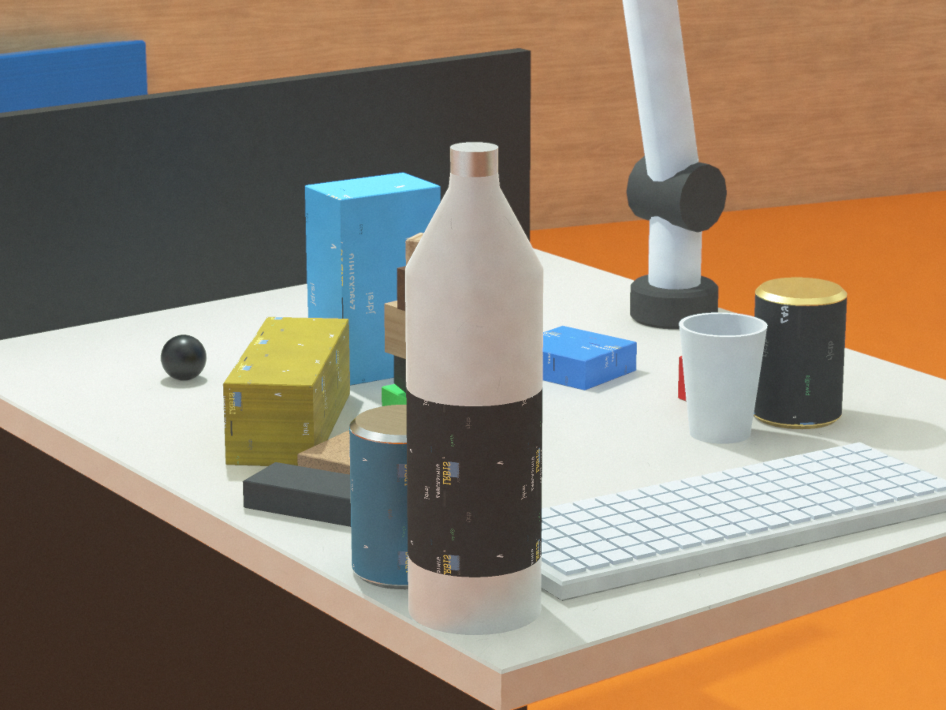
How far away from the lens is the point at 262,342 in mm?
1953

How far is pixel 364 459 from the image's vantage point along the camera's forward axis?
160.4 cm

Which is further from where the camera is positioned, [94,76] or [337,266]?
[94,76]

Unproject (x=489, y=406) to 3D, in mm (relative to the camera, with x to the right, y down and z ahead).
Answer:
(11, 32, 1506)

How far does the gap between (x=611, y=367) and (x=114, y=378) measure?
431 mm

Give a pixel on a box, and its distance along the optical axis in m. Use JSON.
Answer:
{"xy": [299, 493], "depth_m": 1.749}

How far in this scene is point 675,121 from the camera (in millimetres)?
2178

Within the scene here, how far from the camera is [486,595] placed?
1.543 m

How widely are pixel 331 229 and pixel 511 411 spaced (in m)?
0.560

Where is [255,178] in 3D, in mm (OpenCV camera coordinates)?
(-211, -170, 2324)

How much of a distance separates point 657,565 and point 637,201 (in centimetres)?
66.0

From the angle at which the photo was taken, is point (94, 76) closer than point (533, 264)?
No

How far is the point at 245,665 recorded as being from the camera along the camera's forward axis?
8.047 ft

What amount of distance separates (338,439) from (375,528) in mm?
260

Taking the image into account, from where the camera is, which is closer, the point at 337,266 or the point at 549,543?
the point at 549,543

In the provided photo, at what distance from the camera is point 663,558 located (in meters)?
1.640

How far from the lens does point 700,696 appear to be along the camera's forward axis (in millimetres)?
2887

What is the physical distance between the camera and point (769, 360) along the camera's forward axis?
6.368ft
